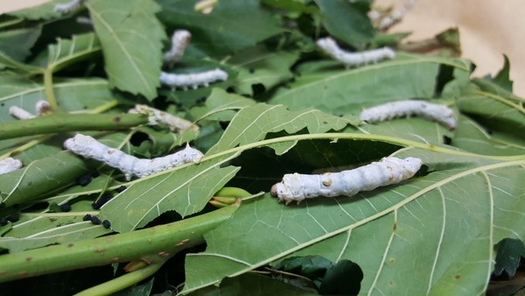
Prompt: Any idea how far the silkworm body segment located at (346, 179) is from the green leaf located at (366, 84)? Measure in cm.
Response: 13.8 centimeters

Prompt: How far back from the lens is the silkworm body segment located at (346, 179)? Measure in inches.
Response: 11.7 inches

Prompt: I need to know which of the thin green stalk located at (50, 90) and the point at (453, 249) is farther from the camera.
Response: The thin green stalk located at (50, 90)

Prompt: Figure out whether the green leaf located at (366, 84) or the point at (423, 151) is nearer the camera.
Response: The point at (423, 151)

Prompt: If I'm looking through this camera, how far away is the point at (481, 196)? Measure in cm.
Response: 31.0 centimeters

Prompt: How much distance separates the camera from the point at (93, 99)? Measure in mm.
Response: 394 millimeters

